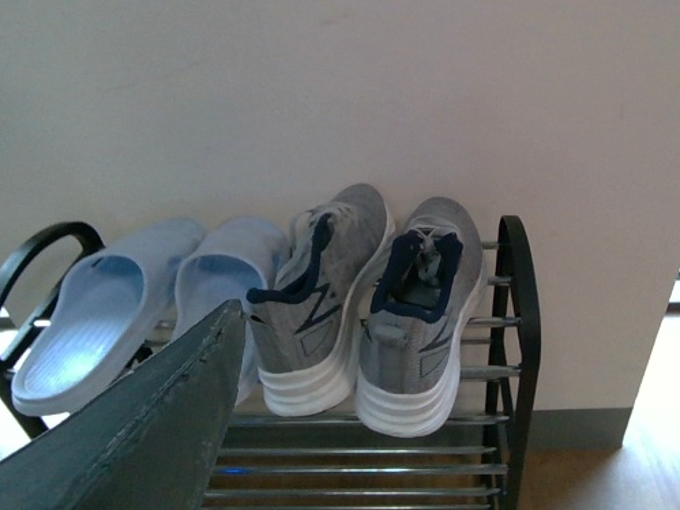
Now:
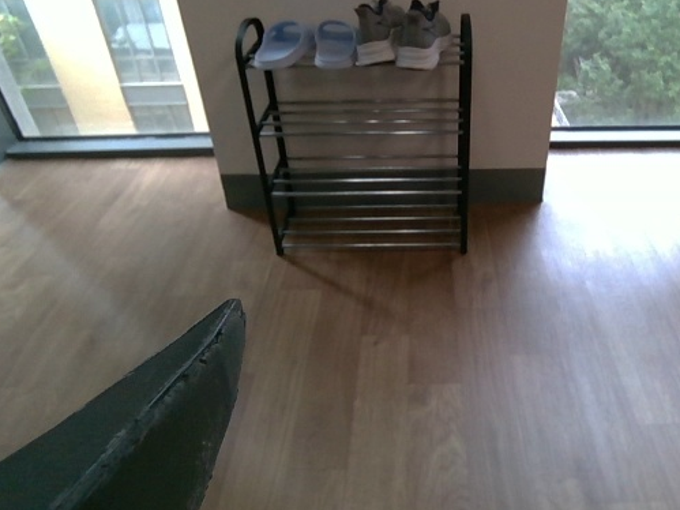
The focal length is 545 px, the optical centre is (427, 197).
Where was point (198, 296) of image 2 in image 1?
hidden
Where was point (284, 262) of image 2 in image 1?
hidden
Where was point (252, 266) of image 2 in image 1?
hidden
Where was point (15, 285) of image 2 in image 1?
hidden
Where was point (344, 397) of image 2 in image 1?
hidden
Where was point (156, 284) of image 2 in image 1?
hidden
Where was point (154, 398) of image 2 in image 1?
on the gripper
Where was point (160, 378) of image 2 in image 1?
on the gripper
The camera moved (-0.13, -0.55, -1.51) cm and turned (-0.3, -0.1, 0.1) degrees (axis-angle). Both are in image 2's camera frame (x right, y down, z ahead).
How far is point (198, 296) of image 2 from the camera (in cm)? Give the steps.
Match in image 1: hidden, so can't triangulate
Estimated depth ≈ 119.3 cm
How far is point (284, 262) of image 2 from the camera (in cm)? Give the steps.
Match in image 1: hidden, so can't triangulate
Estimated depth ≈ 127.5 cm
